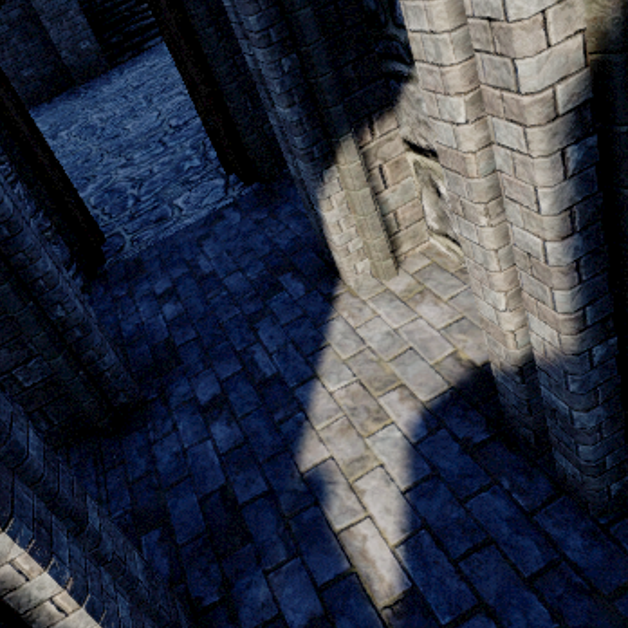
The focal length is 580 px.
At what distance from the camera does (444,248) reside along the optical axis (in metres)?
4.14

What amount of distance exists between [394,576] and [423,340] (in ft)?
4.50

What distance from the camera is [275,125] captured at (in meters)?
3.80

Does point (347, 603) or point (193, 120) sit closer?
point (347, 603)

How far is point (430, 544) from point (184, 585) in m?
1.18

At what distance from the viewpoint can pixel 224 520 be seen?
3161 millimetres

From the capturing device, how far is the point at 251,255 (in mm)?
4946

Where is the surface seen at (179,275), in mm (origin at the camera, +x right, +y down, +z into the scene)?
(-1226, -365, 5076)

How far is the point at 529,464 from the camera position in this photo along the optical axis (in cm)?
294

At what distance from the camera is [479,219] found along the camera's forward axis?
2145mm

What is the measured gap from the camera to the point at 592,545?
8.66ft

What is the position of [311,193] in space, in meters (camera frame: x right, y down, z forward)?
(-0.03, -0.82, 3.83)

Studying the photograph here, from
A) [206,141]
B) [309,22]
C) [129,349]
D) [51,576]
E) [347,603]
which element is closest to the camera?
[51,576]

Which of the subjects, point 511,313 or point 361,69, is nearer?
point 511,313

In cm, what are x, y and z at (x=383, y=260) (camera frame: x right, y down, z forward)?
(44, -39, 405)

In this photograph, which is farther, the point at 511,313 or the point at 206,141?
the point at 206,141

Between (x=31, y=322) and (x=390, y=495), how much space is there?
2.13m

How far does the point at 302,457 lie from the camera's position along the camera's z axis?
3310mm

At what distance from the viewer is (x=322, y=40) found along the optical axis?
10.1 ft

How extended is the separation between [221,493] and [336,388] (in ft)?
2.91

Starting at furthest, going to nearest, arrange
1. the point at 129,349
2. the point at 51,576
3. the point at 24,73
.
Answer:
the point at 24,73
the point at 129,349
the point at 51,576

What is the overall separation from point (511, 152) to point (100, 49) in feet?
47.1

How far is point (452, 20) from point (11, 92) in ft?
15.4
